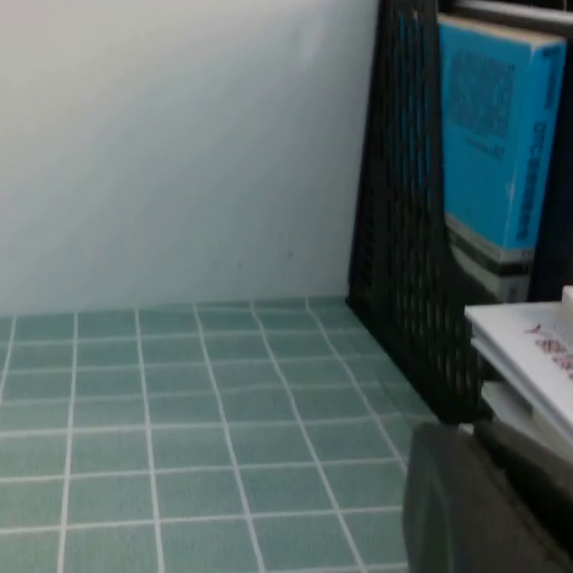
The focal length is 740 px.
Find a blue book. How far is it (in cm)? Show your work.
Location: (488, 146)
Endpoints: (468, 273), (504, 27)
Size in pixels = √((504 - 468)² + (273 - 27)²) = 249 px
Physical size ≈ 13.7 cm
Distance = focal length · physical size / size in pixels = 740 · 13.7 / 249 = 40.7 cm
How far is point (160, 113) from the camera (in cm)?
57.8
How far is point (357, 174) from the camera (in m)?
0.62
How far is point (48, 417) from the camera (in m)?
0.49
